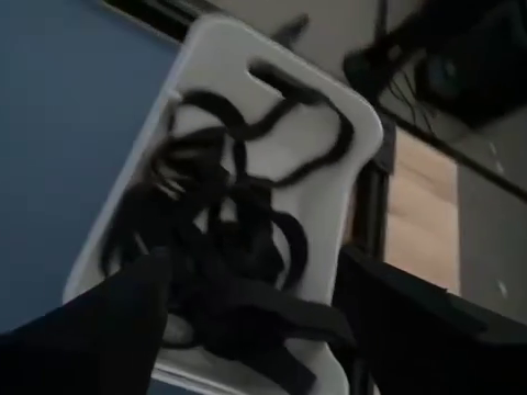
Prompt: Distance from the jaw tips to the white basket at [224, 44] along the approach axis?
Response: 146 millimeters

Prompt: Operator here: in the gripper camera, should I jog up or down to aim at the white basket?
Response: up

Prompt: Must the end effector translate rightward to align with the white basket? True or false?
Response: false

